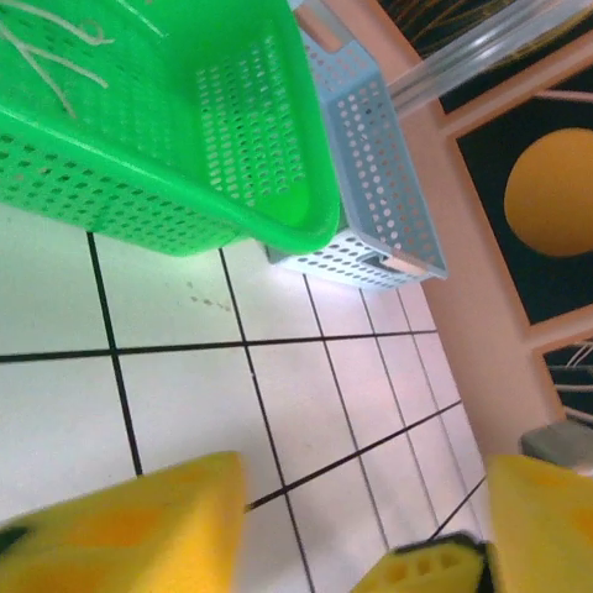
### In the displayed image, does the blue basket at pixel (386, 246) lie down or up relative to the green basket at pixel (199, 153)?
down

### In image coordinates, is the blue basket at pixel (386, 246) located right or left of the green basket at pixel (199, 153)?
right

